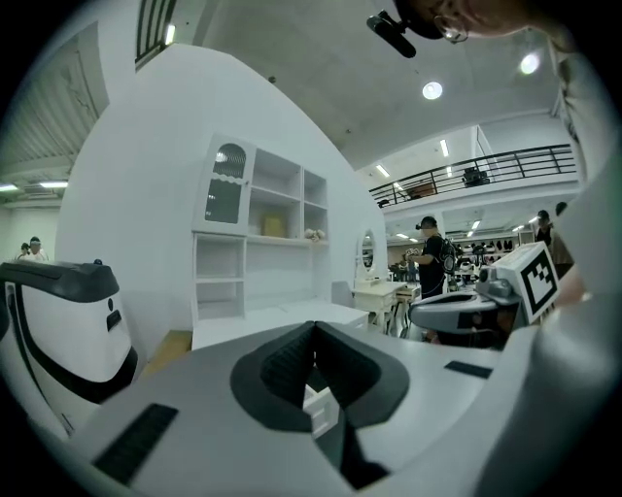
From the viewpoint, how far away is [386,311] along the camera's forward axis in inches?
56.43

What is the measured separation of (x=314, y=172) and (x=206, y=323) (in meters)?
1.37

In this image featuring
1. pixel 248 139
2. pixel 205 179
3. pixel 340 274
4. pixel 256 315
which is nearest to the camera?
pixel 205 179

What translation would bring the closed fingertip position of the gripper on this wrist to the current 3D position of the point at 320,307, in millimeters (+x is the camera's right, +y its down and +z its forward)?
(52, 397, 958)

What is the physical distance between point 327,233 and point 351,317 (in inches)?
27.35

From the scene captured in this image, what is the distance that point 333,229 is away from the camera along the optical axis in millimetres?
1628

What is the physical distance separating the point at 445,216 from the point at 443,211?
1.363 feet

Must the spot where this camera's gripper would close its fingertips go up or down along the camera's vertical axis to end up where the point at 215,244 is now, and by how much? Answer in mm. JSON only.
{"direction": "up", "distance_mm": 80}

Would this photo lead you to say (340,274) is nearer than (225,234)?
No

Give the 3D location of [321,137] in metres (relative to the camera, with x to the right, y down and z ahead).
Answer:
(0.123, -1.536, 1.748)

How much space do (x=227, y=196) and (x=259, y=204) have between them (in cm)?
35.4

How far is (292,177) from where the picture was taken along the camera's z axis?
122.1cm

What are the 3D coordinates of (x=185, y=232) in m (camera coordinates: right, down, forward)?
(-0.826, -0.102, 0.778)

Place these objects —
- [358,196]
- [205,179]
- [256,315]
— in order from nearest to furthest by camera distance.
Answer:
1. [205,179]
2. [256,315]
3. [358,196]

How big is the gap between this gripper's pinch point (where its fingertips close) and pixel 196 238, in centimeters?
80.6

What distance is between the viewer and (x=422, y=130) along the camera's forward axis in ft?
10.69

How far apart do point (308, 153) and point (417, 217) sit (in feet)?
12.26

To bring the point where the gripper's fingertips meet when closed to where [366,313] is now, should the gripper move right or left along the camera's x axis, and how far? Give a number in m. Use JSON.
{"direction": "right", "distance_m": 0.360}

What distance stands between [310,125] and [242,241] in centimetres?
186.2

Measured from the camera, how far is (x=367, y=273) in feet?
6.33

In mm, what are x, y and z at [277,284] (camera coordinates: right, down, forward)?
(-279, 296, 1142)

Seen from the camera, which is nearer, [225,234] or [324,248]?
[225,234]

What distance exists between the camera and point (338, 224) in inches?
66.62

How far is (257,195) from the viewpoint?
3.155 feet

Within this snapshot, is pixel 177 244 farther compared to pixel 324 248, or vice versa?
pixel 324 248

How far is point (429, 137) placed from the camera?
3.27 metres

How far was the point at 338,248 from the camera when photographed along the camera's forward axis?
164.3 centimetres
